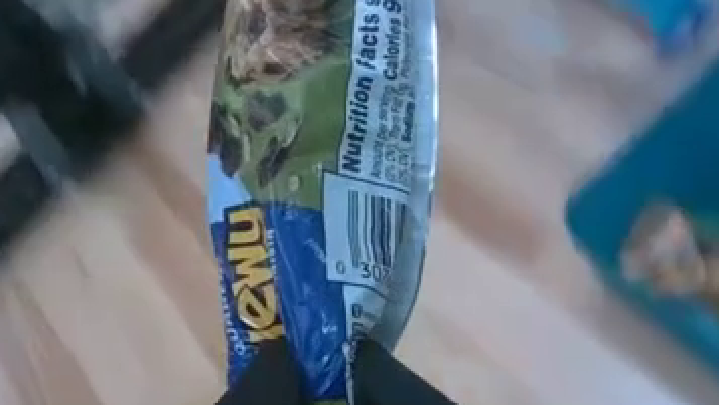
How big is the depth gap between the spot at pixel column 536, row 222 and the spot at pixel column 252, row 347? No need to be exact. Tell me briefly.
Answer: 0.30 m behind.
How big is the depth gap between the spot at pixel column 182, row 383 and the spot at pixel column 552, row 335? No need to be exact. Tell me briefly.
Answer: 0.07 m behind.
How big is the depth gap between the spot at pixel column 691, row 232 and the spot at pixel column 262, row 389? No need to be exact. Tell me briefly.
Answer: 0.25 m behind.
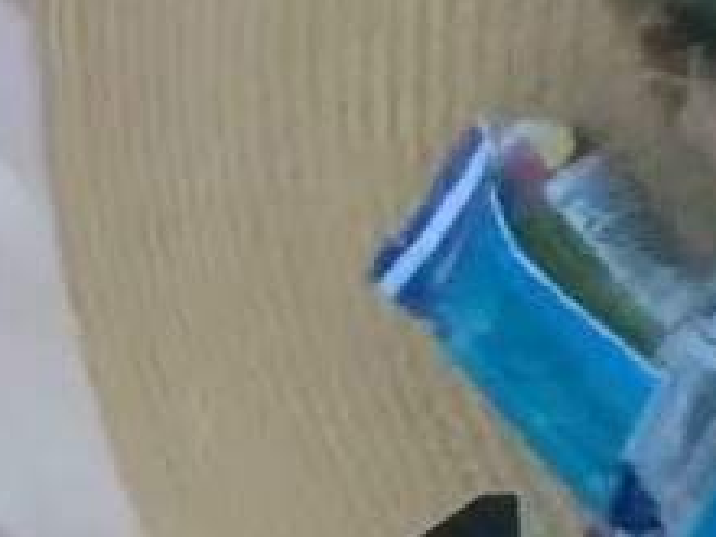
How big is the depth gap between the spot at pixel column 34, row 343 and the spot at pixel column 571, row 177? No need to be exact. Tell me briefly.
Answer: 0.10 m behind.
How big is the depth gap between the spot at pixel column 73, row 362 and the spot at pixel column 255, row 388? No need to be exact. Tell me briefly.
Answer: 0.03 m behind.
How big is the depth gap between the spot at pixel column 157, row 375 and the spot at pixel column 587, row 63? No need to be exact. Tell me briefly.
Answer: 0.07 m behind.
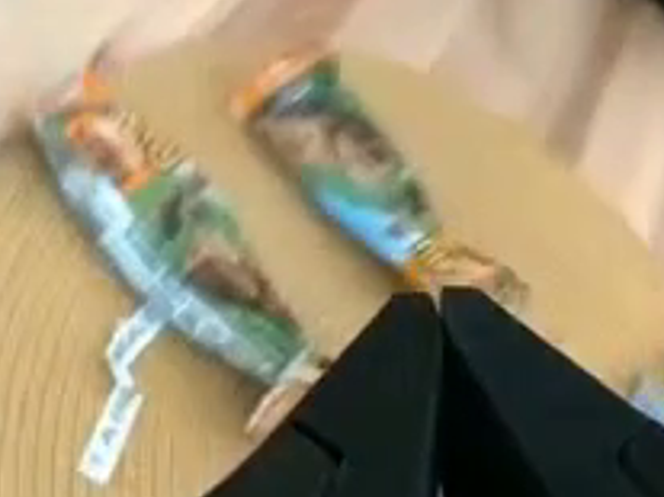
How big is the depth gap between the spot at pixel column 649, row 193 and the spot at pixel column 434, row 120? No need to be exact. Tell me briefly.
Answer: 0.07 m behind.
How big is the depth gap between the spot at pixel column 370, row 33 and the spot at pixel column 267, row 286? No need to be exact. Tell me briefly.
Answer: 0.11 m behind.
